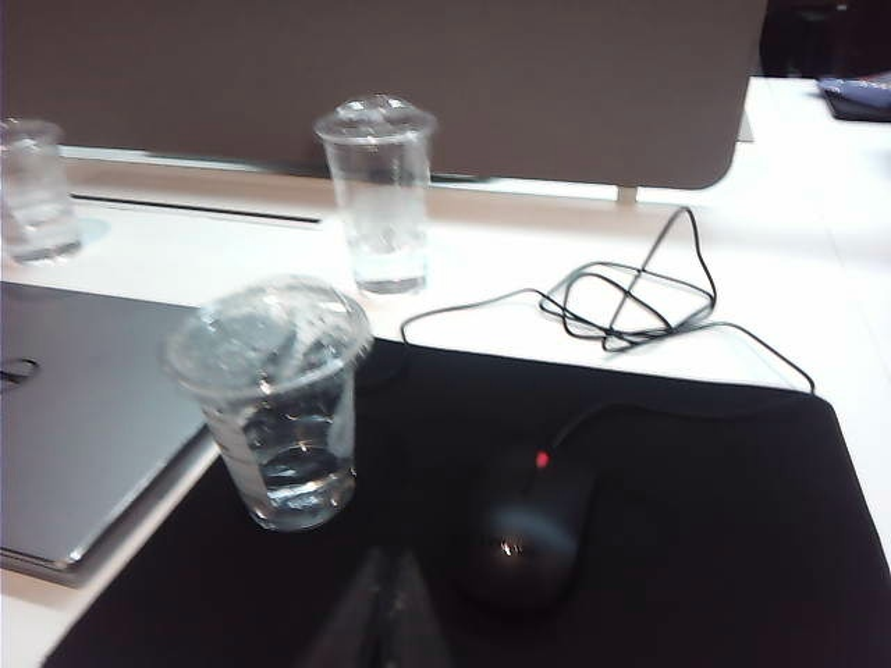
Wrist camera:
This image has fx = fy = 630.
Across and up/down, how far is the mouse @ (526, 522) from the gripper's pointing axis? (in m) 0.040 m to the right, 0.151 m down.
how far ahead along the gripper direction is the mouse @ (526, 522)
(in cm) About 14.6 cm.
